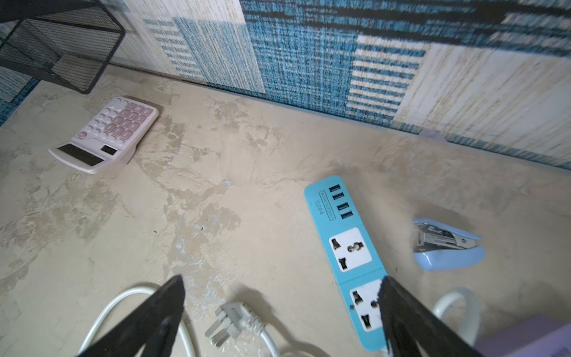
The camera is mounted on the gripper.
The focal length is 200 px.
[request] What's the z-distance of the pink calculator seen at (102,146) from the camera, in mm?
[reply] It's 339 millimeters away.
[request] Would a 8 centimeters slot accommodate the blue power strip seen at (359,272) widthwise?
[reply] Yep
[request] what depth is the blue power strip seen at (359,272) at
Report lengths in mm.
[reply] Somewhere near 205 millimeters.
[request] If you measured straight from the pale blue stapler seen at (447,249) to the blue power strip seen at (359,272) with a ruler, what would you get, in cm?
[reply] Looks like 9.0 centimeters.
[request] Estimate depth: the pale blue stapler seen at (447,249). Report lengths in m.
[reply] 0.202 meters from the camera.
